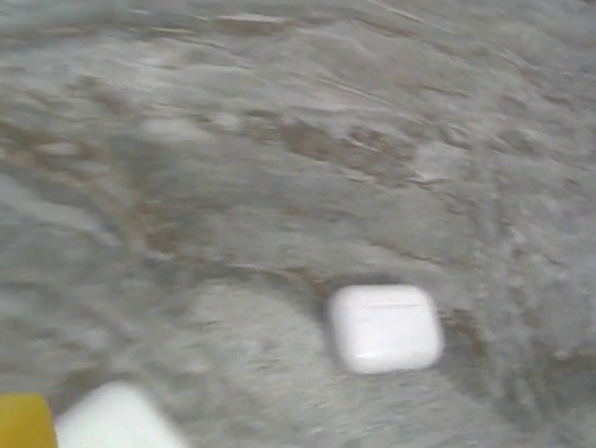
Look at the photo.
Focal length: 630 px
Input: If I'm looking through this camera, how far away is the surface at x=403, y=250?
1. 62.9 cm
2. 21.6 cm
3. 12.7 cm
4. 36.9 cm
Output: 4
Input: Estimate the camera's range to the surface at x=206, y=71.
1. 25.1 cm
2. 38.0 cm
3. 57.4 cm
4. 16.6 cm
Output: 2
Input: Depth estimate for the surface at x=588, y=279, please.
1. 369.3 cm
2. 86.4 cm
3. 41.8 cm
4. 178.6 cm
Output: 3
Input: Need depth of the surface at x=163, y=402 from the camera.
1. 45.4 cm
2. 74.9 cm
3. 27.6 cm
Output: 3
